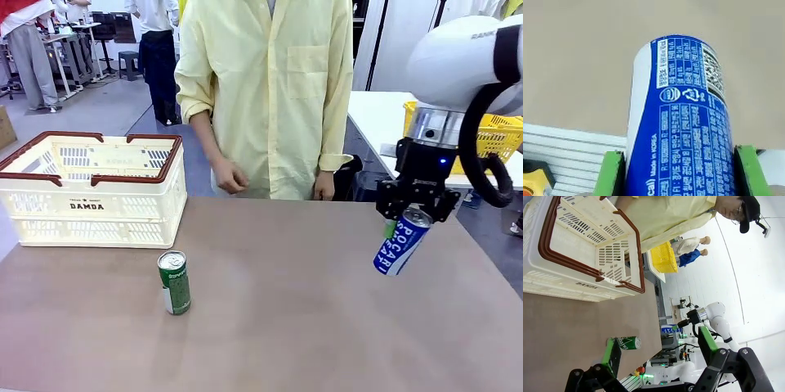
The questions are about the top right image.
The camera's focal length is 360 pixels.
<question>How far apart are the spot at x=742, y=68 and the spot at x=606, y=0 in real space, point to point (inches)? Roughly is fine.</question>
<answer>~6 in.</answer>
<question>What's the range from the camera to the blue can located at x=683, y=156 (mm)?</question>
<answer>~143 mm.</answer>
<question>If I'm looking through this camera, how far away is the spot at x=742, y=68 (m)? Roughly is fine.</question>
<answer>~0.35 m.</answer>
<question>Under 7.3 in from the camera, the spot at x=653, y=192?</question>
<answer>Yes.</answer>
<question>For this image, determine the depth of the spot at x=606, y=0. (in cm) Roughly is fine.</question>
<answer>~33 cm.</answer>
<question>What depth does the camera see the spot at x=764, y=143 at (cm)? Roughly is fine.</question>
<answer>~42 cm.</answer>
